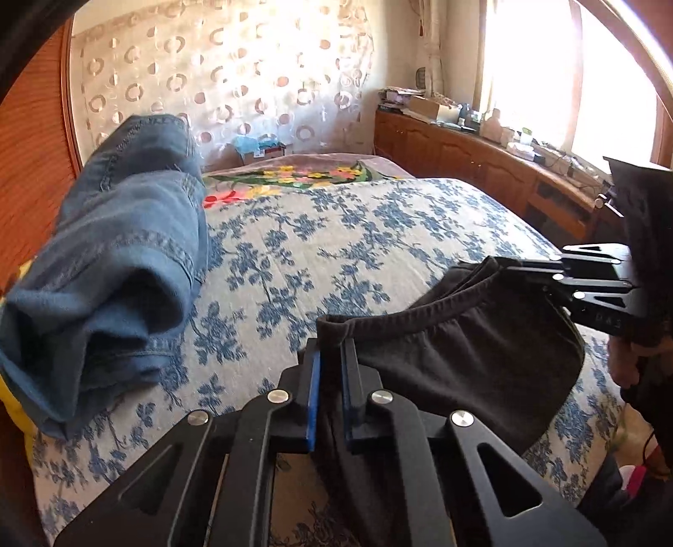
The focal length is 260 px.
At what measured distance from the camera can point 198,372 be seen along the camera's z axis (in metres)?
0.15

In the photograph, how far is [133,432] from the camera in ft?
0.35

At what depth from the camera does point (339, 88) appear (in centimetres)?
170.9

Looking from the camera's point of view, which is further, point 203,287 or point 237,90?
point 237,90

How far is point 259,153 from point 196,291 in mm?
1778

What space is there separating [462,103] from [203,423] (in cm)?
231.6

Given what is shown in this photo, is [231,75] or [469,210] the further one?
[231,75]

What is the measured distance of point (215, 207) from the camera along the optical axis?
12.78 inches

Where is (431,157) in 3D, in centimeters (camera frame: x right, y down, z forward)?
(67.5, -82.3, 163.5)

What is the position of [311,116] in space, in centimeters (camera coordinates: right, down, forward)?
(-18.9, -124.4, 179.7)

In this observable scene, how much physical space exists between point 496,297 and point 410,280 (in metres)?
0.08

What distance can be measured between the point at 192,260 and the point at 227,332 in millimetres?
75

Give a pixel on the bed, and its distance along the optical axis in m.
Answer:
(358, 252), 0.259 m

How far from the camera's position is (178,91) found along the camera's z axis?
125.1 centimetres

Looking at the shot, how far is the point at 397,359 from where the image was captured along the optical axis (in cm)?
14.9

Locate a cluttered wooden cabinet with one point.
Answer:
(484, 155)

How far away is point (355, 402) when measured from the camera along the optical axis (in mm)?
72

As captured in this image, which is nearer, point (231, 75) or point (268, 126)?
point (231, 75)

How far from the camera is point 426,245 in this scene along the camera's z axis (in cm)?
27.7
